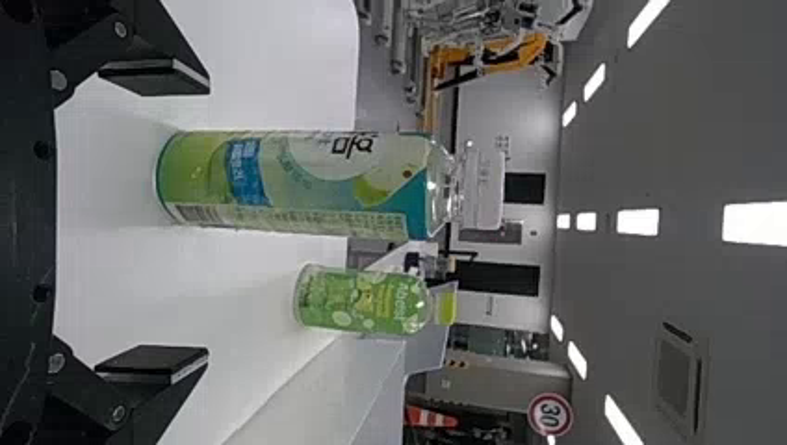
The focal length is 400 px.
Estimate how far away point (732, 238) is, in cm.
284.4
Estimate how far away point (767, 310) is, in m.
2.492
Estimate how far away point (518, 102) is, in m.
9.041
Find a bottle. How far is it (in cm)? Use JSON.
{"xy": [348, 301], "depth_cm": 38.0}
